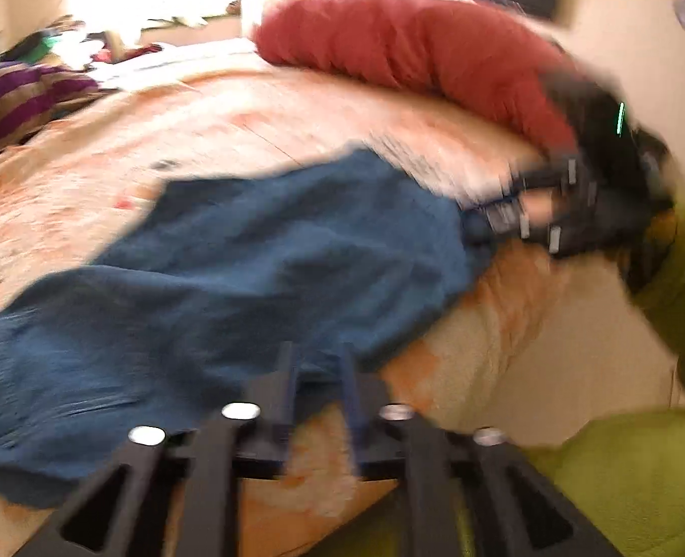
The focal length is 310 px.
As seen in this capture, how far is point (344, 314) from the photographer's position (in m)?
0.182

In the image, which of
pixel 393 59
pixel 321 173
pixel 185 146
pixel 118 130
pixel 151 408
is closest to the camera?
pixel 151 408

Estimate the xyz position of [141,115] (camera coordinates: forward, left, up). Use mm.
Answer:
(439, 378, 316)

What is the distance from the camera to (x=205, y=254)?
206 millimetres

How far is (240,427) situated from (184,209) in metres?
0.217

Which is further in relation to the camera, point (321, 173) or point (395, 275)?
point (321, 173)

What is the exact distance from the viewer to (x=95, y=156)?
33.2 cm

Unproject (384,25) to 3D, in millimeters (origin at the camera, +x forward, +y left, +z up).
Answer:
(540, -112, 588)

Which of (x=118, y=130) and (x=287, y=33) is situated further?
(x=287, y=33)

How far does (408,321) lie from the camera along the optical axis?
186 mm

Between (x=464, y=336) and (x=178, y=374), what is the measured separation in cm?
17.9

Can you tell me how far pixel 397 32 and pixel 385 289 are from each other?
2.205ft

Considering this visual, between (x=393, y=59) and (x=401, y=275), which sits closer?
(x=401, y=275)

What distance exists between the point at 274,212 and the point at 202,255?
6.7 centimetres

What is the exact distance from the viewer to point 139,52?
152.9 centimetres

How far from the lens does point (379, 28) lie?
1.800 ft

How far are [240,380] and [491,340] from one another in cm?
17.0

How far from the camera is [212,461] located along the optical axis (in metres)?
0.059

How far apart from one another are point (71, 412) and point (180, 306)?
3.48 inches

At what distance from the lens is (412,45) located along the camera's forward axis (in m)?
0.553

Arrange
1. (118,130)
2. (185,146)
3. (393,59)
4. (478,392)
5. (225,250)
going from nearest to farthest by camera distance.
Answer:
(478,392) < (225,250) < (185,146) < (118,130) < (393,59)

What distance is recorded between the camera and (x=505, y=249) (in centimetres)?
26.4

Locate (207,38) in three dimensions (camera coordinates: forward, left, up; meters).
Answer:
(1.935, 1.146, 2.150)
